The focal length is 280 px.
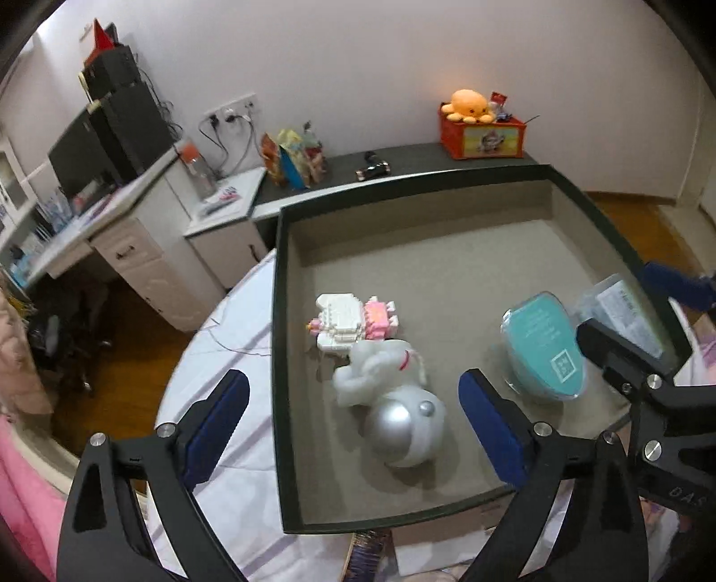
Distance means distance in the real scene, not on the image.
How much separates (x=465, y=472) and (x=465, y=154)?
1093mm

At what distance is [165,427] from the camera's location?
0.064 m

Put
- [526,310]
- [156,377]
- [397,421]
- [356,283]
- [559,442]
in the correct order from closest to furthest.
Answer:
1. [559,442]
2. [397,421]
3. [526,310]
4. [356,283]
5. [156,377]

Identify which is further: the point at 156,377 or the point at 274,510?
the point at 156,377

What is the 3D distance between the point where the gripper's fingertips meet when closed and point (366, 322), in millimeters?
50

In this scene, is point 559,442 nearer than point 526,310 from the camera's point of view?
Yes

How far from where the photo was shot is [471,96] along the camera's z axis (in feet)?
2.440

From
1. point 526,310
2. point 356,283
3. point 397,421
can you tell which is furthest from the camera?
point 356,283

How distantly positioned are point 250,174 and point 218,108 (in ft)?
1.153

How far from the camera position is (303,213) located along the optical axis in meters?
0.230

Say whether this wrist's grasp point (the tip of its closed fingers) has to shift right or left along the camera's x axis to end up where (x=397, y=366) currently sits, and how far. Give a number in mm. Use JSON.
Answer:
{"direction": "right", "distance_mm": 23}

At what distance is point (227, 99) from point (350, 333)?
118.3 cm

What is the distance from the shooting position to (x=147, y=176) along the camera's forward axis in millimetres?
707

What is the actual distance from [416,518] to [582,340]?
10.4 cm

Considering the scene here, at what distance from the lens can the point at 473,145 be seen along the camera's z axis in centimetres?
88.1

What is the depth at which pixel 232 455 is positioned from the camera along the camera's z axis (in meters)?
0.157

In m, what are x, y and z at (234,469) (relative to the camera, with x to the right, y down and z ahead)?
(-0.081, 0.121, 0.151)

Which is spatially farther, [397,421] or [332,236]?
[332,236]

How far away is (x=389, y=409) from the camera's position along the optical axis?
12.1 cm

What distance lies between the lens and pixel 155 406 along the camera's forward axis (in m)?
0.967

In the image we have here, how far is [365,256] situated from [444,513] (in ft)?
0.678

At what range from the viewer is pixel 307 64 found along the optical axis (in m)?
0.778

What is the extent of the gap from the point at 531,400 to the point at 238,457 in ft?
0.660

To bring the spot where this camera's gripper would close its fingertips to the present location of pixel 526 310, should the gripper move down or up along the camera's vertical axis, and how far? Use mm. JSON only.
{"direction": "up", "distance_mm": 26}

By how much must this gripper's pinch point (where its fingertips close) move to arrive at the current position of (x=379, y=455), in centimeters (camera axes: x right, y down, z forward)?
(1.4, 4.6, -0.9)

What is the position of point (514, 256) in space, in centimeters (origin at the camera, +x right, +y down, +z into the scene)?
(14.6, -3.5, 21.5)

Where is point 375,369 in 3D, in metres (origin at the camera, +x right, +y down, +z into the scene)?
(0.012, 0.036, 0.129)
